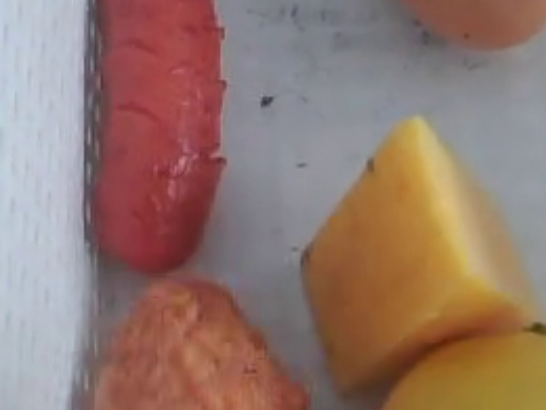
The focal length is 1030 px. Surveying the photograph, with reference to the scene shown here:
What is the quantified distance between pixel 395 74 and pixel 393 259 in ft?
0.258

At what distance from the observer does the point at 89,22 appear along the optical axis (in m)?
0.249

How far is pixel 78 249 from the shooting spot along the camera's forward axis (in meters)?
0.225

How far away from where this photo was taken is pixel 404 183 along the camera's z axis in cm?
18.9

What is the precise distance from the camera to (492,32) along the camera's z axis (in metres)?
0.241

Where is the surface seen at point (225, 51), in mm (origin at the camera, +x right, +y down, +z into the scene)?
(-12, -39, 264)

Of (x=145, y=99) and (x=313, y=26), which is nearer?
(x=145, y=99)

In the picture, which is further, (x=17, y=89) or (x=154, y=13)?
(x=154, y=13)

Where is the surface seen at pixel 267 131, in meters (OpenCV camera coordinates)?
(-0.001, -0.018, 0.256)

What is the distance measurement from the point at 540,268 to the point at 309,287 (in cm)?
5.5

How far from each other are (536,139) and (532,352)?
7.7 centimetres

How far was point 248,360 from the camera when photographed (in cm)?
20.4

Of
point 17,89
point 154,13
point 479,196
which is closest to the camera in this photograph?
point 17,89

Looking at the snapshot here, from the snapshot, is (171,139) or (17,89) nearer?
(17,89)

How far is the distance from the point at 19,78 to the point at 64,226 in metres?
0.038

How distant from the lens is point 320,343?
0.237 metres

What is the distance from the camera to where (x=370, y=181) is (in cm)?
20.0

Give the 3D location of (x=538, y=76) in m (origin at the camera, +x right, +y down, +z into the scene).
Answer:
(0.067, -0.032, 0.258)

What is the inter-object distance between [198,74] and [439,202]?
76 mm

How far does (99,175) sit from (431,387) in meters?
0.090

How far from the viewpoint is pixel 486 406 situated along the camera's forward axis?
7.12 inches

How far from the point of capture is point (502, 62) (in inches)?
10.23

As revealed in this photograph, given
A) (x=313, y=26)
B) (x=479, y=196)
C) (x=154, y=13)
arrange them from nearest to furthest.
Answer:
(x=479, y=196)
(x=154, y=13)
(x=313, y=26)
